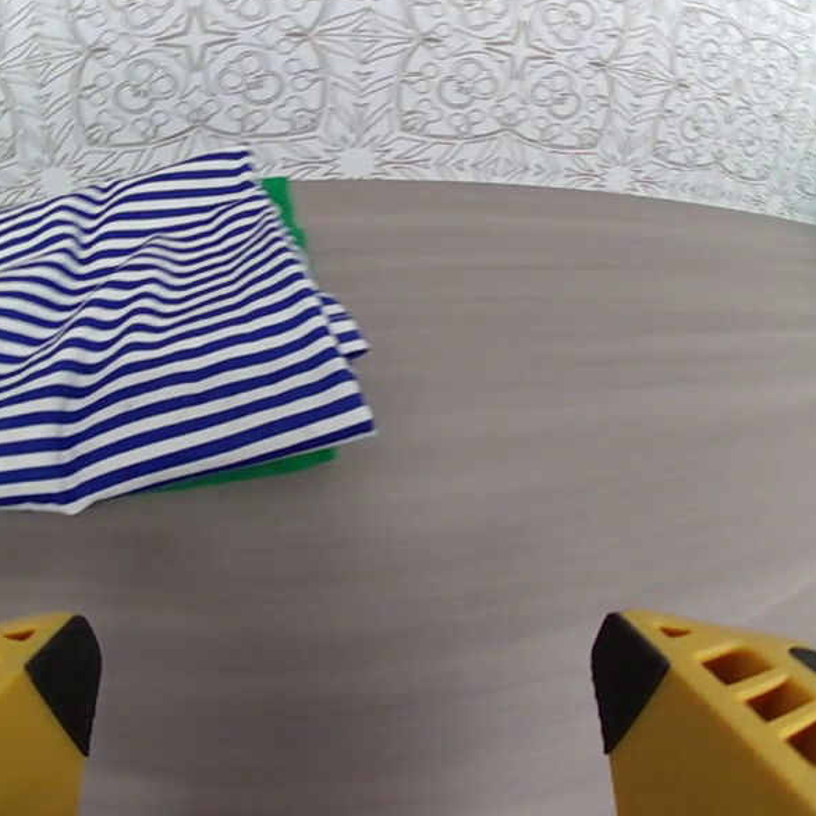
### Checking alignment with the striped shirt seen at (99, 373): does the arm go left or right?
Left.

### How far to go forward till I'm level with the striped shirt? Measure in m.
0.150 m.

